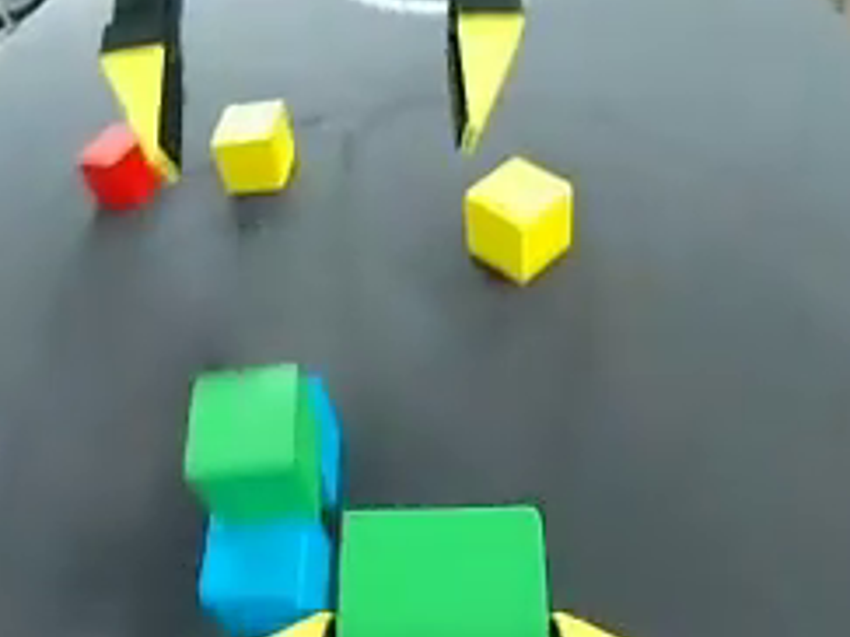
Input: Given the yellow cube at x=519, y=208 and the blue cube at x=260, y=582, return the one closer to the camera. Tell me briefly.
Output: Looks like the blue cube.
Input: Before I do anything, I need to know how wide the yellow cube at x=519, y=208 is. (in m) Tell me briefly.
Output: The yellow cube at x=519, y=208: about 0.045 meters.
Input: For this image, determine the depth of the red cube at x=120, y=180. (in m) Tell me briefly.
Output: Maybe 0.340 meters.
